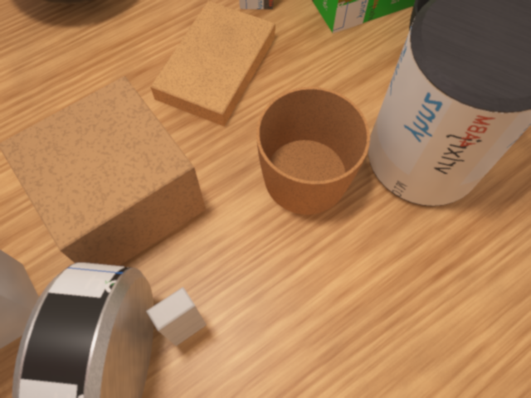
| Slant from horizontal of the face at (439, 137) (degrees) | 90° |
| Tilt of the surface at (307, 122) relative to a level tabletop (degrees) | 84° |
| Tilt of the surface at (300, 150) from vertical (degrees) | 90° |
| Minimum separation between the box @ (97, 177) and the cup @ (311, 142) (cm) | 3.6 cm |
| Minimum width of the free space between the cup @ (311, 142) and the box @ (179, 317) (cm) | 7.7 cm |
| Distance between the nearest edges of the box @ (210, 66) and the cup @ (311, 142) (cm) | 3.7 cm |
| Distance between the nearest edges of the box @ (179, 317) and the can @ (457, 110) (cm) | 13.8 cm |
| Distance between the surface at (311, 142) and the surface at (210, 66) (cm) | 8.7 cm |
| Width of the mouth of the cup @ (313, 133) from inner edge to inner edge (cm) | 5.9 cm |
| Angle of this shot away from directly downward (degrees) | 24° |
